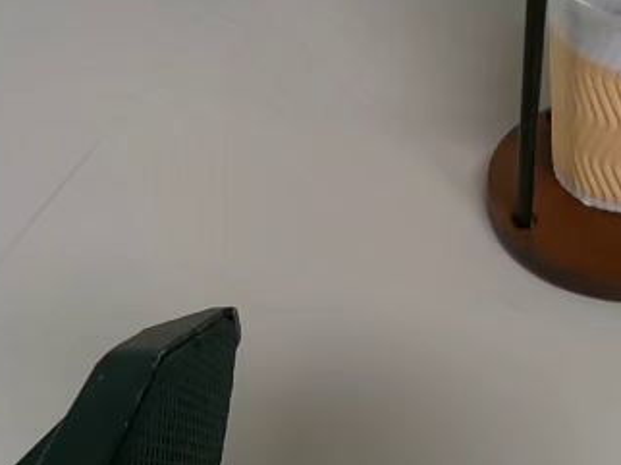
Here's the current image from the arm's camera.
(1) Pick the nearer of the point at column 297, row 10 and the point at column 596, row 325.
Solution: The point at column 596, row 325, by the look of it.
(2) am i right that the point at column 388, row 43 is further from camera than the point at column 66, row 446
Yes or no?
Solution: Yes
(3) Of the point at column 510, row 176 and the point at column 378, row 39, which has the smaller depth?
Solution: The closer one is the point at column 510, row 176.
